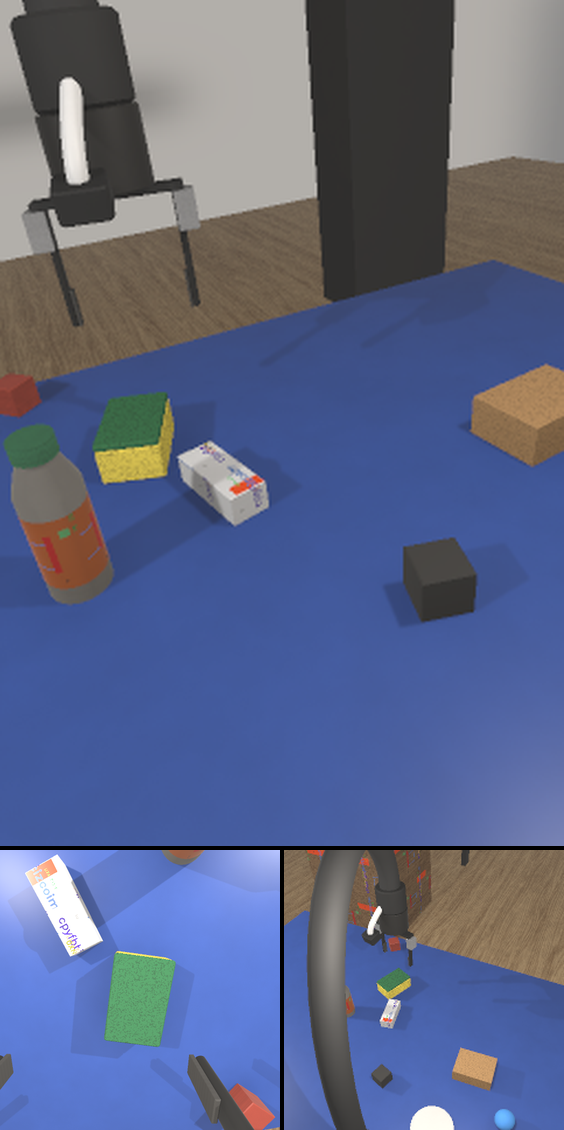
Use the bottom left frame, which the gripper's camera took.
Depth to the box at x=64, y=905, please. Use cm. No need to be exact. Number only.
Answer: 18
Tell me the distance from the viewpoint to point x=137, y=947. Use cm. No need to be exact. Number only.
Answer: 22
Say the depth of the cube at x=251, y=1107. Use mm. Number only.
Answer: 239
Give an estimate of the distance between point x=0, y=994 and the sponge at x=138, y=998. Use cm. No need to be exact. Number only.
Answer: 16
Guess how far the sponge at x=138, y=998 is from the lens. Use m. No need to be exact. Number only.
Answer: 0.19
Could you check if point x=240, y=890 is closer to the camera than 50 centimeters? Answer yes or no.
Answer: yes
